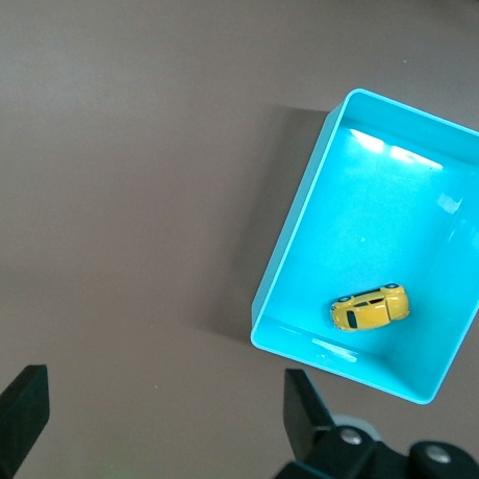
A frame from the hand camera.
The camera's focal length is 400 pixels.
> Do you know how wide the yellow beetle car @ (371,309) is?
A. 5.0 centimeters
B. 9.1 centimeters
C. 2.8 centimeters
A
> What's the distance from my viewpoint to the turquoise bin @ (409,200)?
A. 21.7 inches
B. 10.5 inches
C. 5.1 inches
A
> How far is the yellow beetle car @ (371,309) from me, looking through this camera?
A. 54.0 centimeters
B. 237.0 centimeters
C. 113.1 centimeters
A
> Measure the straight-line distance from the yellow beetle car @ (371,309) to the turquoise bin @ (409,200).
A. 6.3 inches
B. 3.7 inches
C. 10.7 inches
A
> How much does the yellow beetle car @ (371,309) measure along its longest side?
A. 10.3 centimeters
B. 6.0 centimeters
A
